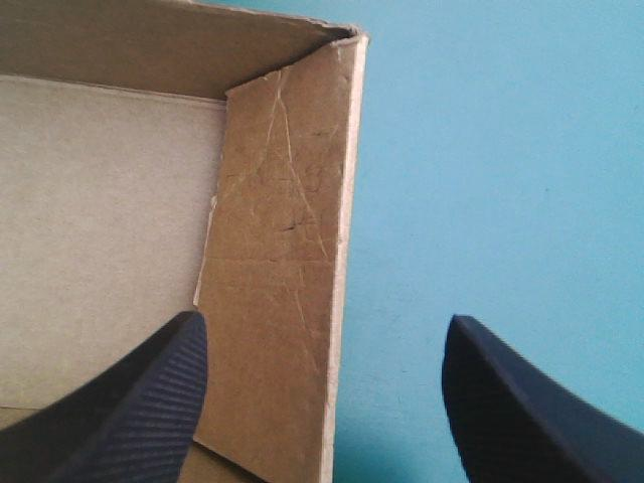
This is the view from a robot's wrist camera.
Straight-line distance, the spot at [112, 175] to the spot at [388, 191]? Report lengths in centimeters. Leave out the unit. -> 16
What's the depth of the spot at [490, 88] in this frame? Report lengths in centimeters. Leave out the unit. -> 32
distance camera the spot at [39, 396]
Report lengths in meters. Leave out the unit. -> 0.25
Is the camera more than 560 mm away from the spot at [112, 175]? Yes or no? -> No.
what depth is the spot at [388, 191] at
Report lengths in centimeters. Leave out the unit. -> 30
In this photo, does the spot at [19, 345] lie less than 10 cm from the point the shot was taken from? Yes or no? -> No.
